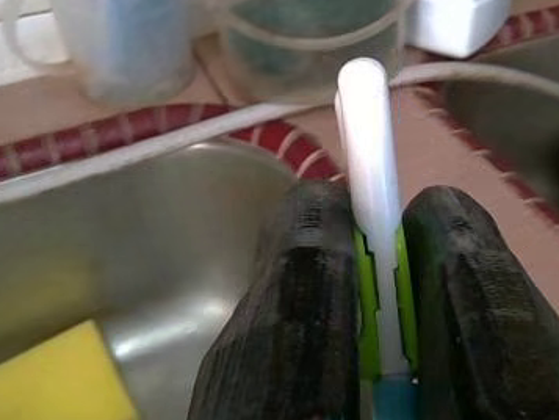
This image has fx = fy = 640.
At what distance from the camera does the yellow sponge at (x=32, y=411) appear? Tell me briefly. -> The camera is 36.4 cm from the yellow sponge at (x=32, y=411).
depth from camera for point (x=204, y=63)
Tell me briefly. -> I'd say 35.9 cm.
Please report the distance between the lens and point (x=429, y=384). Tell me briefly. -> I'd estimate 7.6 cm.
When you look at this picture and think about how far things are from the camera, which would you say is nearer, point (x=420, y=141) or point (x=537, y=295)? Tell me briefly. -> Point (x=537, y=295) sits closer.
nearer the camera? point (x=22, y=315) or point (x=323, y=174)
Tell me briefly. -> It looks like point (x=323, y=174) is nearer.
